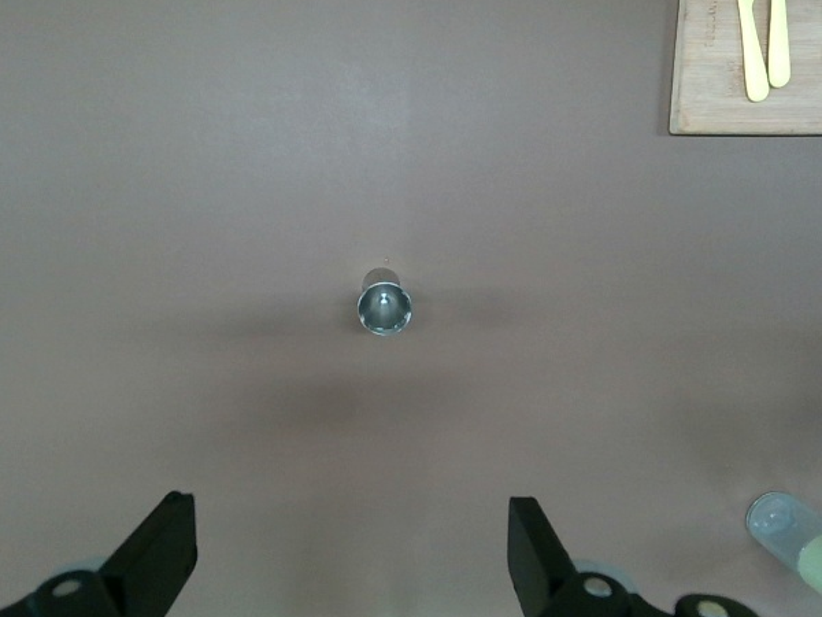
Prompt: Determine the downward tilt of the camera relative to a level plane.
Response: Approx. 76°

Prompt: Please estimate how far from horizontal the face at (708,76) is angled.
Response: Approx. 1°

